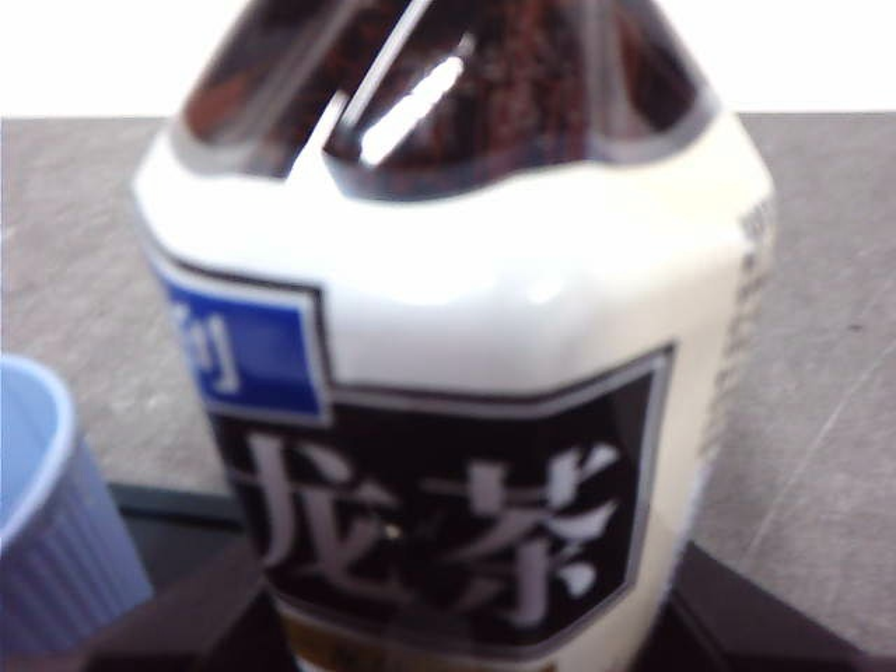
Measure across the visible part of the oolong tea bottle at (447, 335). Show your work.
True size ≈ 5.0 cm
Opposite edges: (182, 335), (738, 335)
Size in pixels = 738 − 182 = 556 px
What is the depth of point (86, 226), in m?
0.461
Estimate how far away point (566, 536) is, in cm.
5.8
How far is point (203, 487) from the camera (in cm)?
25.8
